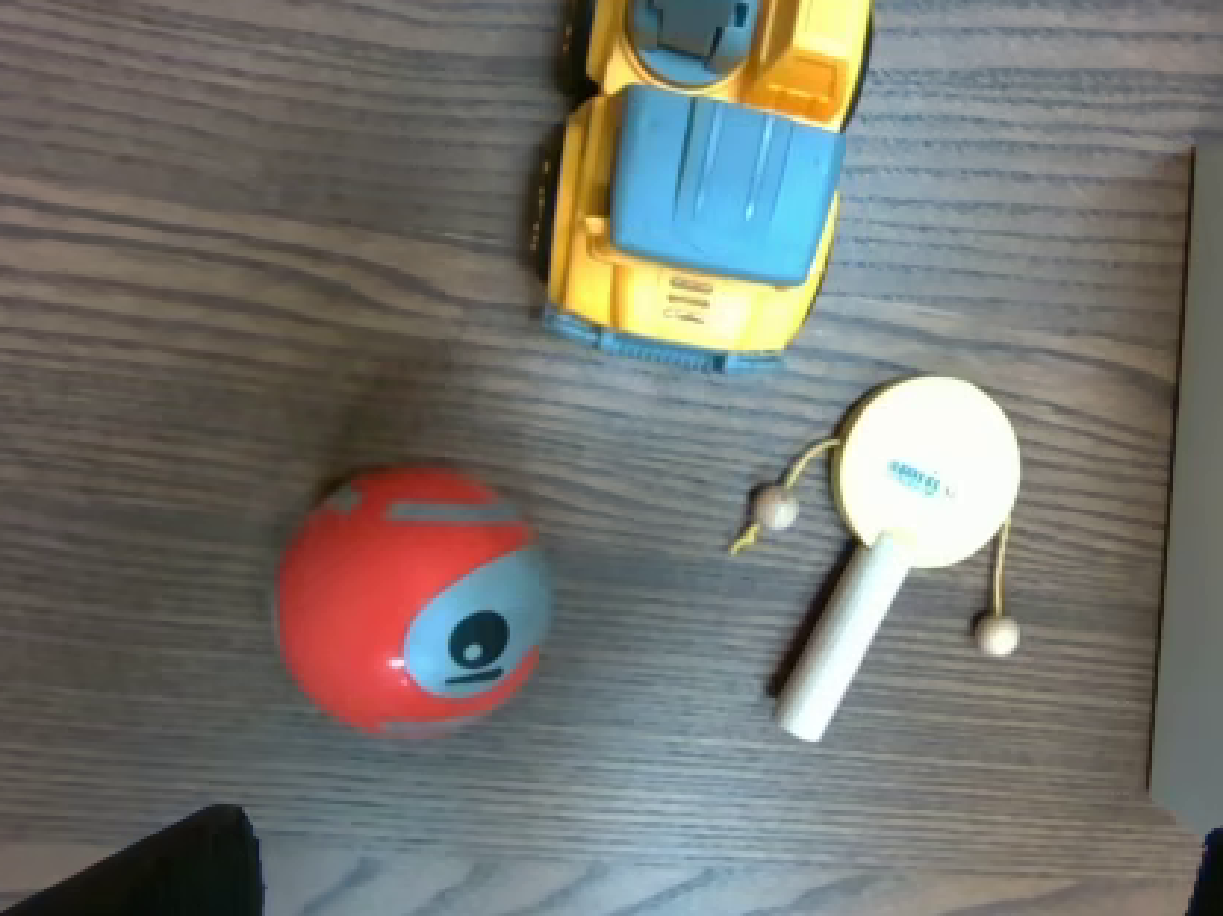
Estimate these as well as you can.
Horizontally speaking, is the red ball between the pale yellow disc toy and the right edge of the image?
no
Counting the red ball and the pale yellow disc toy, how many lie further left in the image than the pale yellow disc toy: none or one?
one
